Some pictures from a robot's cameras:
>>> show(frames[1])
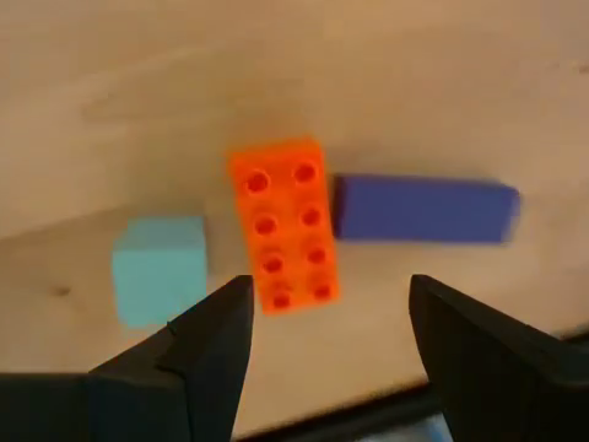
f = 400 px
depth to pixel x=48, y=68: 0.148 m.
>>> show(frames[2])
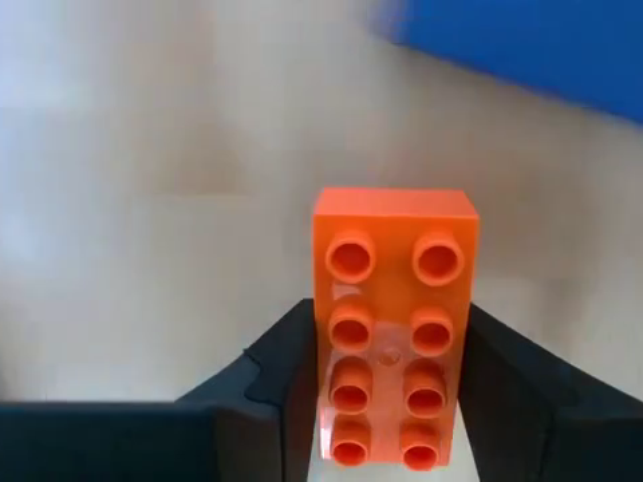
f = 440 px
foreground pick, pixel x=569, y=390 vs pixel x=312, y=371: Pixel x=569, y=390.
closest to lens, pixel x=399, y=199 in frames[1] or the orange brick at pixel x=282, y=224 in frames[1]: The orange brick at pixel x=282, y=224 in frames[1].
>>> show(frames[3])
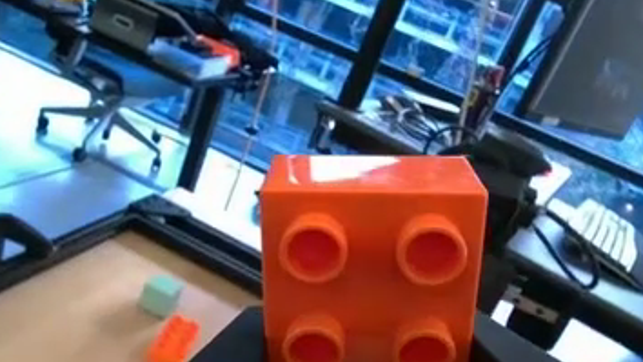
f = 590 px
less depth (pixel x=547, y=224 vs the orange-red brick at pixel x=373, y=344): The orange-red brick at pixel x=373, y=344.
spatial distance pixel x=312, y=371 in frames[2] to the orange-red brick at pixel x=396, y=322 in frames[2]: 0.020 m.
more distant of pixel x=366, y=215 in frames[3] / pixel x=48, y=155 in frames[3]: Pixel x=48, y=155 in frames[3].
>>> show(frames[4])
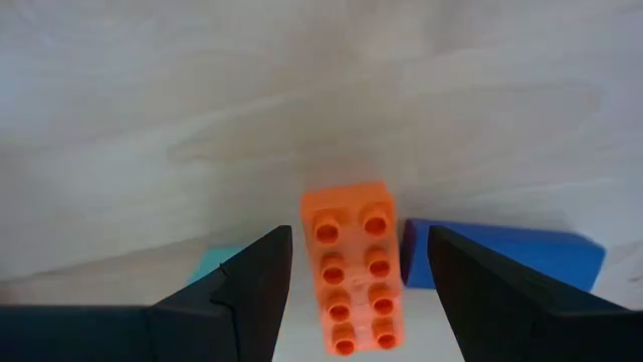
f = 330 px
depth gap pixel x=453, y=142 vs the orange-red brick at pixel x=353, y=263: 0.028 m.
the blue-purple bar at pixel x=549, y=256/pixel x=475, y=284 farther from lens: The blue-purple bar at pixel x=549, y=256.
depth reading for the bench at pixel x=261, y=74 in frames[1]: 0.169 m.
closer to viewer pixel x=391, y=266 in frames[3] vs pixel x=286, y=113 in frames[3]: Pixel x=391, y=266 in frames[3].
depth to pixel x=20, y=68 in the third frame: 4.096 m.
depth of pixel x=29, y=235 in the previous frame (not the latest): 0.587 m.
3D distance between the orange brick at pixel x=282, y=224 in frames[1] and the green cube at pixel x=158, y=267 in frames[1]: 0.052 m.
